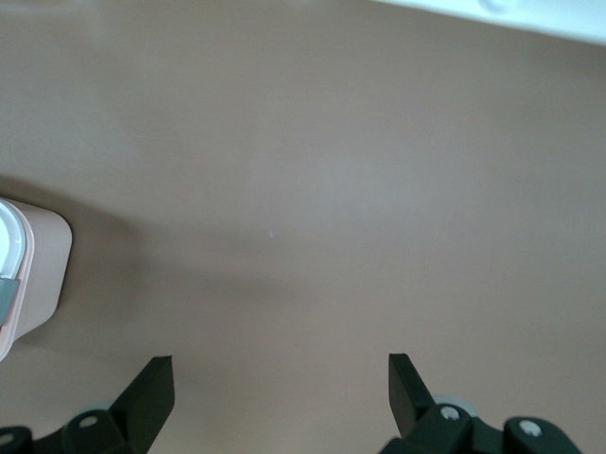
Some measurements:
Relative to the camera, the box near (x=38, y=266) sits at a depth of 499 millimeters.
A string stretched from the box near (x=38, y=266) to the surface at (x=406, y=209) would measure 556 millimeters.
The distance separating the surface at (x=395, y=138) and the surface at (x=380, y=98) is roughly 70 millimeters.
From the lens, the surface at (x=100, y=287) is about 616 millimeters away.
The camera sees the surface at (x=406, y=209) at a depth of 615 millimeters.
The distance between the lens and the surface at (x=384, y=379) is 633 millimeters.
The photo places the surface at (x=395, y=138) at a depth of 607 millimeters.
